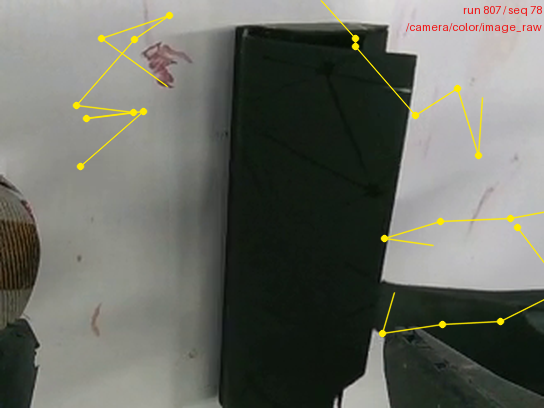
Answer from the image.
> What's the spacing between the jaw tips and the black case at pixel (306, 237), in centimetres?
Approx. 8.4 centimeters
